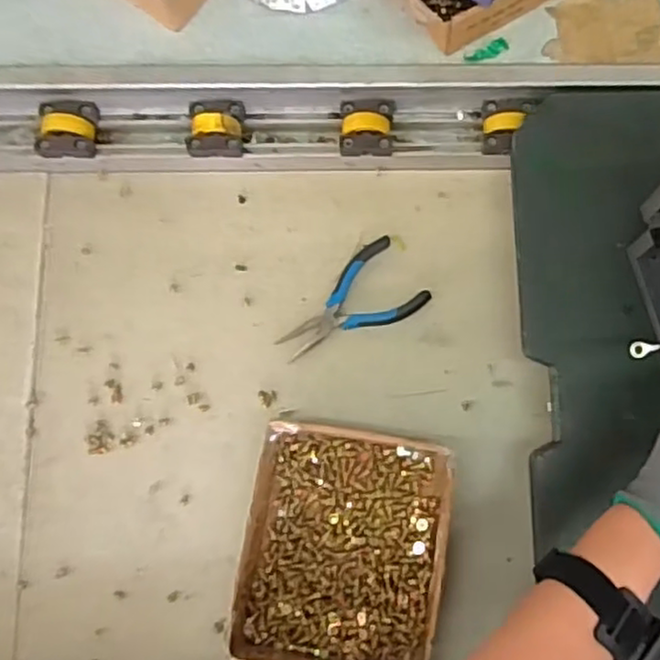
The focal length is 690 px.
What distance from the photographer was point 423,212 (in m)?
0.718

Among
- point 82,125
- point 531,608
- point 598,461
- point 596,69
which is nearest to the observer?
point 531,608

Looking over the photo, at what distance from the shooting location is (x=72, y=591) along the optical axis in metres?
0.700

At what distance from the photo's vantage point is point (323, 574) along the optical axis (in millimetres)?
658

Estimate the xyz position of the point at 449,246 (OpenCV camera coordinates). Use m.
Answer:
(0.127, -0.087, 0.707)

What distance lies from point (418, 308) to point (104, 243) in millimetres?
334

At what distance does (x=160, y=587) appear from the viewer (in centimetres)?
68.6

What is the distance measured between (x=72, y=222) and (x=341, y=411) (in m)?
0.345

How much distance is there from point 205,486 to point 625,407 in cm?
40.7

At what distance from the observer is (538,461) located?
1.931ft

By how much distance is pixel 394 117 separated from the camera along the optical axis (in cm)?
70.9

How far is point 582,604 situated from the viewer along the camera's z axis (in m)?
0.386

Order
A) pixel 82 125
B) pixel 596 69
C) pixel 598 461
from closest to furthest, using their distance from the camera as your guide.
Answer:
pixel 598 461, pixel 596 69, pixel 82 125

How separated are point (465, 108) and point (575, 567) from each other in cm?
47.2

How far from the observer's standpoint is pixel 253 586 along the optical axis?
0.664 meters

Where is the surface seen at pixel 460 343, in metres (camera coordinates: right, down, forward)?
(0.138, 0.014, 0.700)

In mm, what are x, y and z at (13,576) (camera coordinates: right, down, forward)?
(-299, 237, 706)

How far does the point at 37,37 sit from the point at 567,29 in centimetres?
52.3

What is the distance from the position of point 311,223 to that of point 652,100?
0.356 meters

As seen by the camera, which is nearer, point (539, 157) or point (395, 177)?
point (539, 157)

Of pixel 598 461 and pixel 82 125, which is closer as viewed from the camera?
pixel 598 461

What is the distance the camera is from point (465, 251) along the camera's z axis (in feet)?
2.308

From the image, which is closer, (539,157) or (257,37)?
(539,157)
